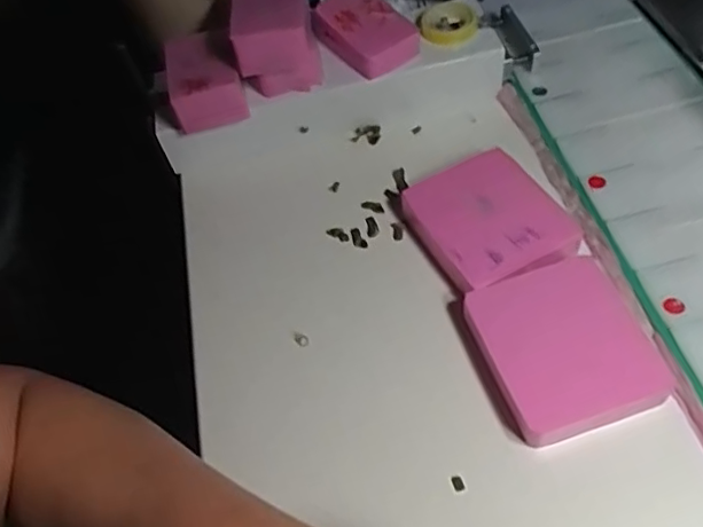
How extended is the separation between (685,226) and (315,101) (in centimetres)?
25.4

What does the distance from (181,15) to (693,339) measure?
1.408 ft

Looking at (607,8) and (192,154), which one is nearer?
(192,154)

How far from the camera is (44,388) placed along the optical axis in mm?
331

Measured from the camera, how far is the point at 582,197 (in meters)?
0.422

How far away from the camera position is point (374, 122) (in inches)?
18.98

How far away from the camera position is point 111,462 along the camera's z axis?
0.961 ft

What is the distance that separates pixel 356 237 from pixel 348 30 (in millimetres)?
155

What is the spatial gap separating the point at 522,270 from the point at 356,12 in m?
0.227

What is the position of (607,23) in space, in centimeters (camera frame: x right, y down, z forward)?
(20.2, -19.0, 51.4)

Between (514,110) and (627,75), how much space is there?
0.084 meters

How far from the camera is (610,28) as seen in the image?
0.510m

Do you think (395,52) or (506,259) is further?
(395,52)

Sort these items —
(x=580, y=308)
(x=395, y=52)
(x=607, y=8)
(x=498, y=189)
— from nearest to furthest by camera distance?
(x=580, y=308) < (x=498, y=189) < (x=395, y=52) < (x=607, y=8)

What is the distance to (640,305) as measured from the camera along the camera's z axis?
378mm

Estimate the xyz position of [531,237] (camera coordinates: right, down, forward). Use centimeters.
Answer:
(10.7, -1.6, 38.8)

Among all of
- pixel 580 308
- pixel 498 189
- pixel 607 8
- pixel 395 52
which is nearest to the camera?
pixel 580 308

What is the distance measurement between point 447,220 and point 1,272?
689 mm

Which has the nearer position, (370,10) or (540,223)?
(540,223)

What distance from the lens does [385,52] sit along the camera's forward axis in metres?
0.448

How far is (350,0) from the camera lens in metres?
0.468

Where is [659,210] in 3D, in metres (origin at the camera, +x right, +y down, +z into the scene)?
(0.188, -0.033, 0.403)

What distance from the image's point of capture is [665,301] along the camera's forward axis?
14.57 inches
